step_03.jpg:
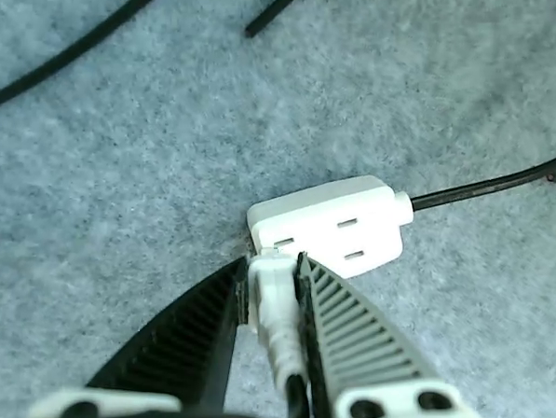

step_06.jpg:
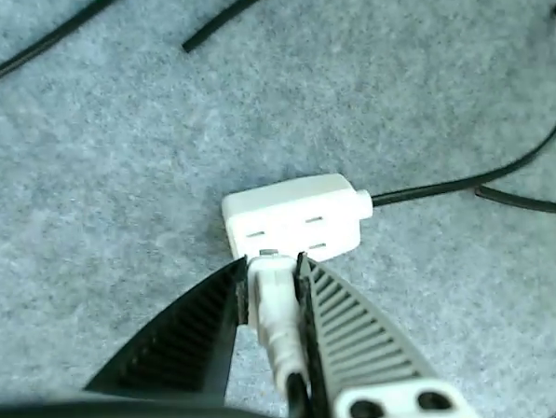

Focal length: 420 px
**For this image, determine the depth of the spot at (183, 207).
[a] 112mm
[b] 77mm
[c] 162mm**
c

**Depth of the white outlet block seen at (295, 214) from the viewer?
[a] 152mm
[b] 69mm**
a

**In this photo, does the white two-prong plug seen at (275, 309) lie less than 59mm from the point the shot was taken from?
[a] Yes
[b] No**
b

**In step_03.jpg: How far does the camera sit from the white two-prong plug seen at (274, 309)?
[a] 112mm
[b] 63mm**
a

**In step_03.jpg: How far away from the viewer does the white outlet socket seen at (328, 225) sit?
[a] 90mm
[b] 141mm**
b

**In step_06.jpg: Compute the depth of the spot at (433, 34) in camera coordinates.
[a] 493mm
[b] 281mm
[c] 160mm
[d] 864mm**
c

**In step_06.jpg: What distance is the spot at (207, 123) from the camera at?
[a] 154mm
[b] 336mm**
a

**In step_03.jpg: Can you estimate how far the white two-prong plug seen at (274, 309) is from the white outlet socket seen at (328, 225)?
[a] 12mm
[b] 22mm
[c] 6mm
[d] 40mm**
d

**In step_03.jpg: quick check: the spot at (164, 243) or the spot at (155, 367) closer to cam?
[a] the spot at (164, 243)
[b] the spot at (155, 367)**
b

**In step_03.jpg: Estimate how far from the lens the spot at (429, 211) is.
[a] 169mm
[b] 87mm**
a

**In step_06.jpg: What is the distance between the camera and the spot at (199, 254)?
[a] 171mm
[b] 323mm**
a

